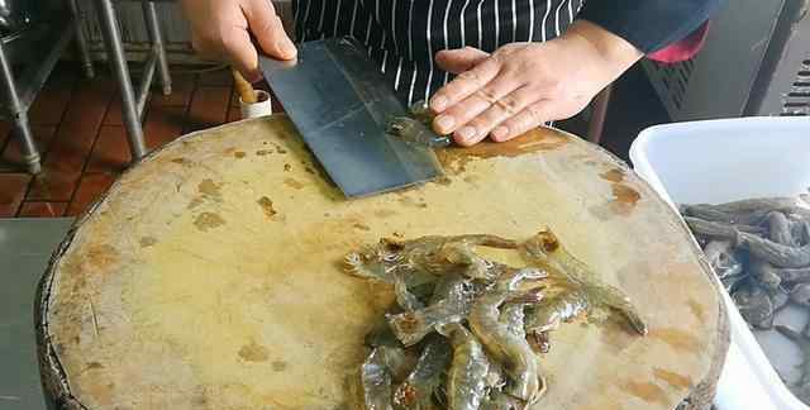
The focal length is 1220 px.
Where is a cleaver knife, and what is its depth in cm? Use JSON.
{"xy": [348, 117], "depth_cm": 128.0}
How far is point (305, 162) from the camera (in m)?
1.243
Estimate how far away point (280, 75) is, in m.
1.314
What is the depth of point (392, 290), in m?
1.110
